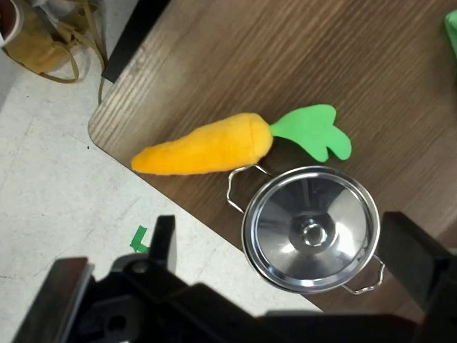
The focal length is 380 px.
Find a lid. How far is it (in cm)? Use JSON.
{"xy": [310, 228], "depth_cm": 28.4}
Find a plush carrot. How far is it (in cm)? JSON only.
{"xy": [226, 146], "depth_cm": 27.0}
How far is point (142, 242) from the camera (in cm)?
107.2
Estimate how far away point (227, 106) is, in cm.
29.8
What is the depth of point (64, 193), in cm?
104.9
